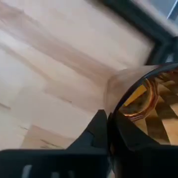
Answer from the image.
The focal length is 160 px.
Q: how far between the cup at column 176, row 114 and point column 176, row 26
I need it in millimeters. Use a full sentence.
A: The actual distance between the cup at column 176, row 114 and point column 176, row 26 is close to 203 millimeters.
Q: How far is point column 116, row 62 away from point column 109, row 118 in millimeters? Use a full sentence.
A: distance from point column 116, row 62 to point column 109, row 118 is roughly 160 millimeters
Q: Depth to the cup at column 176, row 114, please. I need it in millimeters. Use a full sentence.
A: The distance between the lens and the cup at column 176, row 114 is 135 millimeters.
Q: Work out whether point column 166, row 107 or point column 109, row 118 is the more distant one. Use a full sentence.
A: Between point column 166, row 107 and point column 109, row 118, the more distant from the lens is point column 166, row 107.
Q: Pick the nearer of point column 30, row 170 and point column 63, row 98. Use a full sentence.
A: In the comparison between point column 30, row 170 and point column 63, row 98, the closer to the camera is point column 30, row 170.
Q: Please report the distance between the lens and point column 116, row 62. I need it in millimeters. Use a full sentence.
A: From where the picture was taken, point column 116, row 62 is about 239 millimeters away.
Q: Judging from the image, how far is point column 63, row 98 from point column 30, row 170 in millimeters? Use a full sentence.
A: Taking depth into account, point column 63, row 98 and point column 30, row 170 are 184 millimeters apart.
